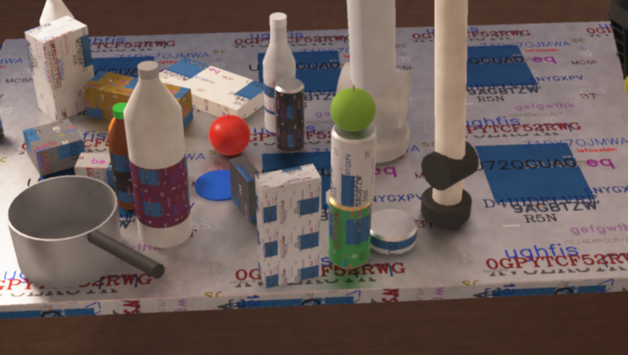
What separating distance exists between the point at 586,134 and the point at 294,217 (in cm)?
70.7

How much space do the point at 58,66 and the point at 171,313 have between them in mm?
788

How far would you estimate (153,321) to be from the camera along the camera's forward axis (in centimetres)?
241.5

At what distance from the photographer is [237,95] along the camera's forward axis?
6.409ft

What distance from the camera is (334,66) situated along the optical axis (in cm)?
211.7

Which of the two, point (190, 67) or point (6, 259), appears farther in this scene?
point (190, 67)

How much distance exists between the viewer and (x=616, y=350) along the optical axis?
233.3cm

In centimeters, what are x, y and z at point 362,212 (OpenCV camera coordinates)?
(7.4, 5.3, 151.1)

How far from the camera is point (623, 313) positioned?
2439 mm

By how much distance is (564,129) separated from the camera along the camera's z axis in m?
1.912

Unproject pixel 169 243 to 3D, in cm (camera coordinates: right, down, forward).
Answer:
(-23.5, 10.7, 161.4)

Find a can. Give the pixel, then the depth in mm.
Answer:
[289,115], 1793 mm

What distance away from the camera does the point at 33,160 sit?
70.82 inches

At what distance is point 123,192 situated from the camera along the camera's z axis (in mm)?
1681

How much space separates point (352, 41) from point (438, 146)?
245mm

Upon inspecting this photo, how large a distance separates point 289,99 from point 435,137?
0.999ft

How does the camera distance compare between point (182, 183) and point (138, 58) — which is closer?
point (182, 183)

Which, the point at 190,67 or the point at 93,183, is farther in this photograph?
the point at 190,67
